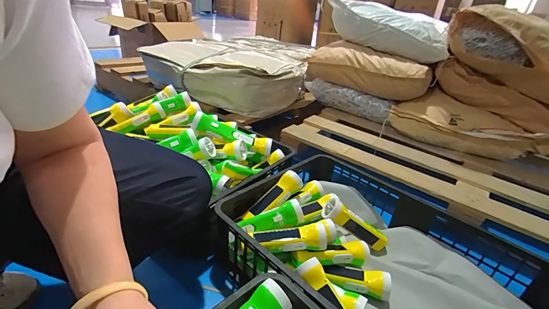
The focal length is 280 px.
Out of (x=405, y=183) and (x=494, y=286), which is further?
(x=405, y=183)

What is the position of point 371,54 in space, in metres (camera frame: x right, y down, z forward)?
(0.355, -0.368, 1.037)

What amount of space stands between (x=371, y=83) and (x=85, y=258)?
40.04 inches

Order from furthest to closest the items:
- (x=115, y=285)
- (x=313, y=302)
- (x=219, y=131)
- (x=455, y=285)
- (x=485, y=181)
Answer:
(x=485, y=181) → (x=219, y=131) → (x=455, y=285) → (x=313, y=302) → (x=115, y=285)

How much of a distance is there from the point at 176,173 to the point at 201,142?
23.7 cm

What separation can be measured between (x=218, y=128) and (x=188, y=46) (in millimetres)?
660

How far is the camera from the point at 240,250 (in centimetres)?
55.5

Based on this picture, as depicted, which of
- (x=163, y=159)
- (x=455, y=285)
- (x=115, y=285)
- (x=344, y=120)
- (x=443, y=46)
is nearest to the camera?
(x=115, y=285)

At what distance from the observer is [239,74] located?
0.935 metres

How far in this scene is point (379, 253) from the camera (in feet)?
2.251

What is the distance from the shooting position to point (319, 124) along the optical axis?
109.5cm

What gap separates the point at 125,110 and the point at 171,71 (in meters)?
0.311

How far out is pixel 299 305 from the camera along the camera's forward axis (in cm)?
41.4

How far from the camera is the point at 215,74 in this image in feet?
3.139

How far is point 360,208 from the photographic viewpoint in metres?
0.740

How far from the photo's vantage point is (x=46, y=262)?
1.467 ft

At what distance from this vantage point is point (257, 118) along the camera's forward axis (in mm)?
1006

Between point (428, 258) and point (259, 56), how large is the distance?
2.993ft

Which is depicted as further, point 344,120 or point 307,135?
point 344,120

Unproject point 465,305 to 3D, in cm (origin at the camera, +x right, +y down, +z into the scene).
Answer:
(37.6, 29.7, 55.2)

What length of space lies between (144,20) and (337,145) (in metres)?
1.525

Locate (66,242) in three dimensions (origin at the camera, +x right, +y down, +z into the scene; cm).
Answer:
(-19.7, 8.3, 26.9)

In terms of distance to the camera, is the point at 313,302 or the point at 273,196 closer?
the point at 313,302
